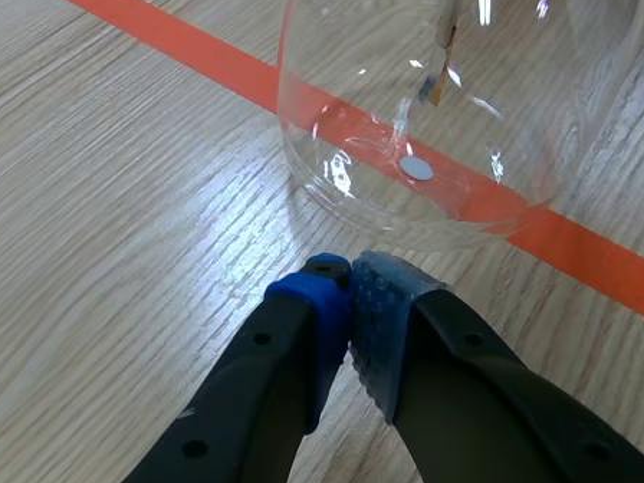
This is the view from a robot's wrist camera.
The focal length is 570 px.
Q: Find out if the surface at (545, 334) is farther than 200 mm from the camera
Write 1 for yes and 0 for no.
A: 0
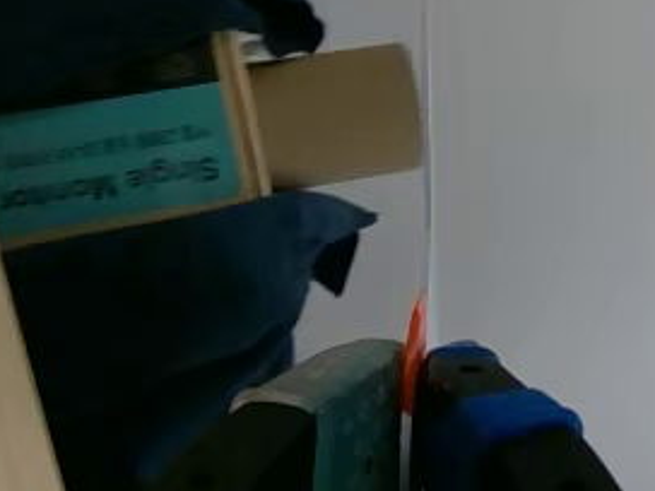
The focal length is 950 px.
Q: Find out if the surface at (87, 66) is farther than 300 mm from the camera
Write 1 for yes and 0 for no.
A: 1
